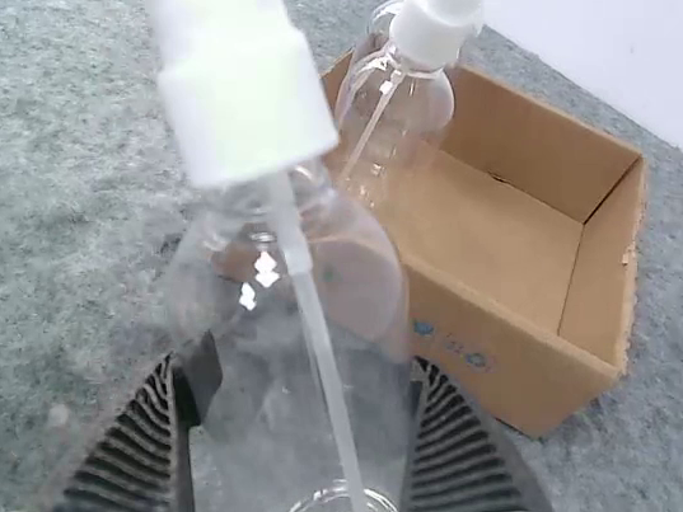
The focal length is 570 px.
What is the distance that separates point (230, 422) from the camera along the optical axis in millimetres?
117

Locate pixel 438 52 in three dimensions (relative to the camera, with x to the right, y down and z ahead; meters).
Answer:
(0.030, -0.064, 0.179)

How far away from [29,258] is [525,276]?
0.226 meters

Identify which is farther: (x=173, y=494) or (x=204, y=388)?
(x=204, y=388)

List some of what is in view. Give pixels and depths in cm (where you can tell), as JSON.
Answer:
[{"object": "cardboard box", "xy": [522, 230], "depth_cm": 31.5}, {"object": "clear bottle", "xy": [293, 305]}]

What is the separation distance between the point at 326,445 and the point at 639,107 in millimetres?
423

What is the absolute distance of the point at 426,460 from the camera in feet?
0.318

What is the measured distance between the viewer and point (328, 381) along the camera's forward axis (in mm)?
106

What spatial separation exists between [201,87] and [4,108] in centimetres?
22.9

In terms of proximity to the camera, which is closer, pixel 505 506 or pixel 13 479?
pixel 505 506

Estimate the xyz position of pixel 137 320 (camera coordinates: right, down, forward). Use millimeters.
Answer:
(-77, 25, 217)

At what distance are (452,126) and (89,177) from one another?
7.76 inches

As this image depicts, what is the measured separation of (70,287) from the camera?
0.219m

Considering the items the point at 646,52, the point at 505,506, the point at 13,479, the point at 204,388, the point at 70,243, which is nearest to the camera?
the point at 505,506

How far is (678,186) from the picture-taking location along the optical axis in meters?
0.394

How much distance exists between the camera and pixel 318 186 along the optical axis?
105mm

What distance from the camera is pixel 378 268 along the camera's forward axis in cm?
11.1

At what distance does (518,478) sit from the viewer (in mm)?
92
